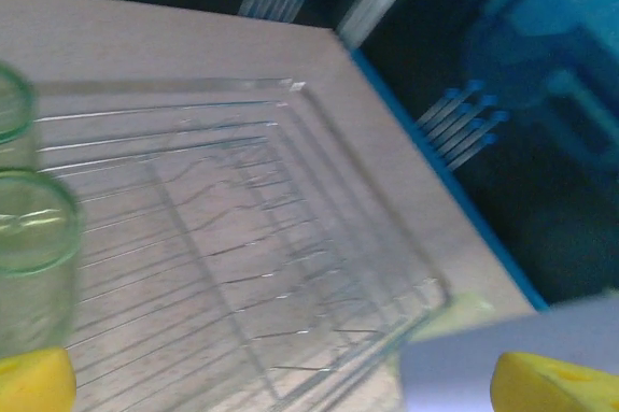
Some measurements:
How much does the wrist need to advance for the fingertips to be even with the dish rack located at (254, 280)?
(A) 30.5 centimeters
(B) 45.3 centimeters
(A) 30.5 centimeters
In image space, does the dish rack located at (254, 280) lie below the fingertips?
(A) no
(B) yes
(A) no
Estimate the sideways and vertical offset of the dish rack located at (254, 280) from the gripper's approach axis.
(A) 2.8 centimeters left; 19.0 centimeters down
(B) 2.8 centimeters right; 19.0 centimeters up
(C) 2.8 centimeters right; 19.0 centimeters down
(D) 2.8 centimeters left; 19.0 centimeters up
(A) 2.8 centimeters left; 19.0 centimeters down
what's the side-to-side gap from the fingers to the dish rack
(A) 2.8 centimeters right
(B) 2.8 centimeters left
(B) 2.8 centimeters left
